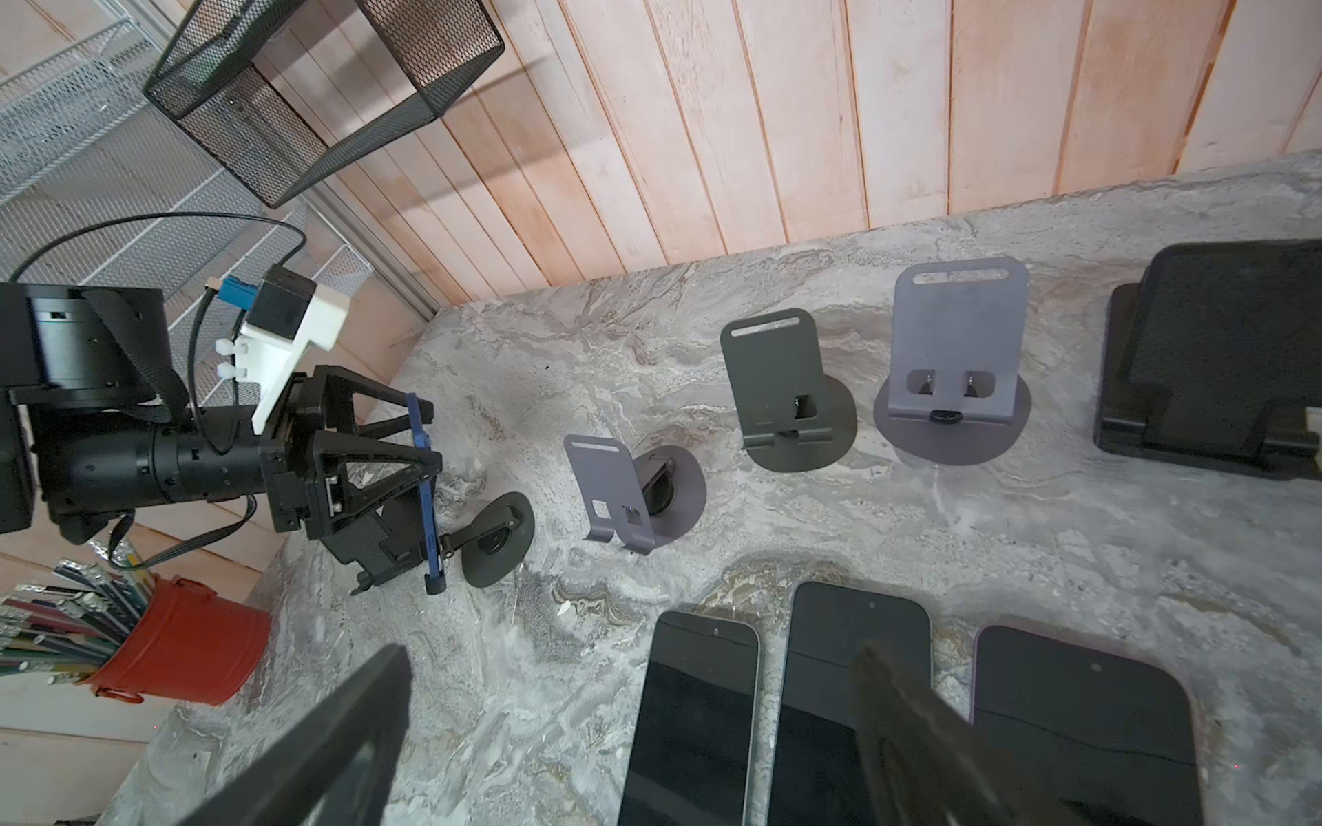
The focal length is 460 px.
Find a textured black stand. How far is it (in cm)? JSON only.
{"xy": [1172, 342], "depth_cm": 21.6}
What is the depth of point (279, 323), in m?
0.273
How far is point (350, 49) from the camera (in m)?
0.514
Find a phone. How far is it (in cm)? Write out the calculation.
Position in the image: (686, 781)
Endpoints: (638, 715), (751, 735)
Apparent size = √((751 − 638)² + (735 − 715)²) = 115 px
Real size ≈ 7.0 cm
Distance from the camera = focal length × real size / apparent size = 460 × 7.0 / 115 = 28.0 cm
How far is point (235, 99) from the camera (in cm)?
49.9
